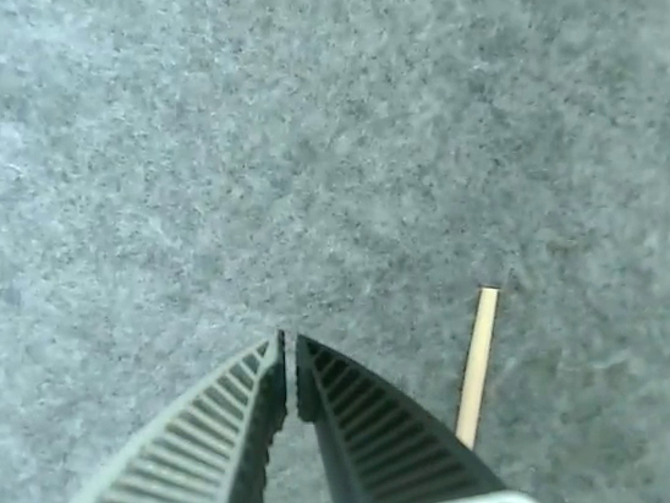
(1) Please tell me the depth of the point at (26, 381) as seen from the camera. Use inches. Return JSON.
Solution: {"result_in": 5.7}
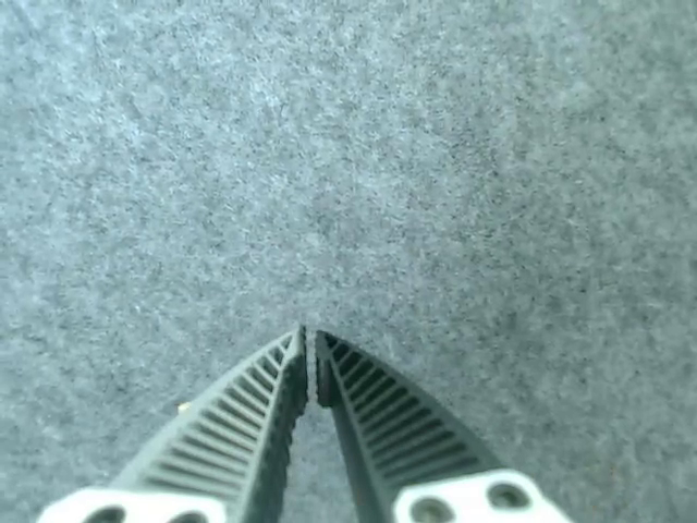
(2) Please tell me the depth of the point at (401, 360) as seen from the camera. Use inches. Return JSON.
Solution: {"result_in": 6.5}
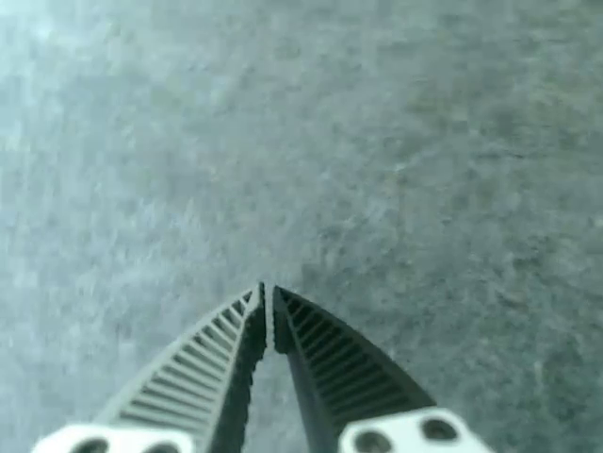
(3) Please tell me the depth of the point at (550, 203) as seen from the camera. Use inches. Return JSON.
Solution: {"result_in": 6.4}
